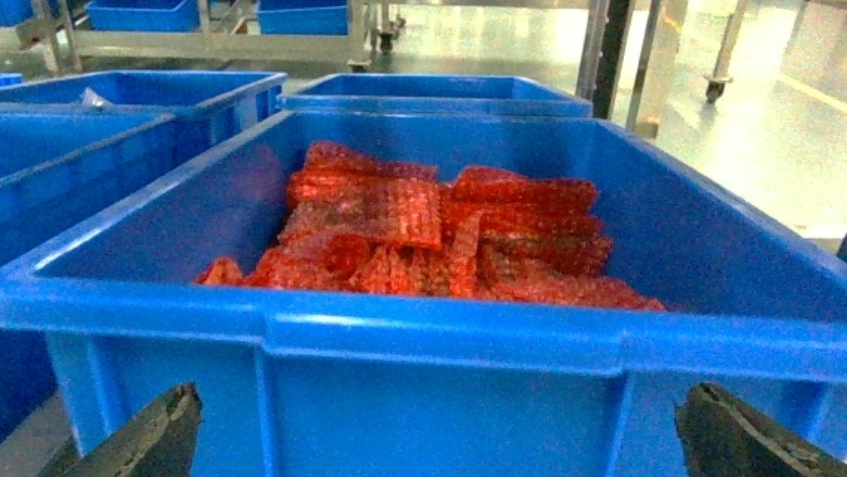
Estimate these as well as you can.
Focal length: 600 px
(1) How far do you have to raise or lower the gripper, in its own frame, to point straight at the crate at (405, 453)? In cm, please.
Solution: Move the gripper 11.2 centimetres down.
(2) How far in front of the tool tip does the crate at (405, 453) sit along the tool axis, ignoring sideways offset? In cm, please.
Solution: 9.1 centimetres in the pointing direction.
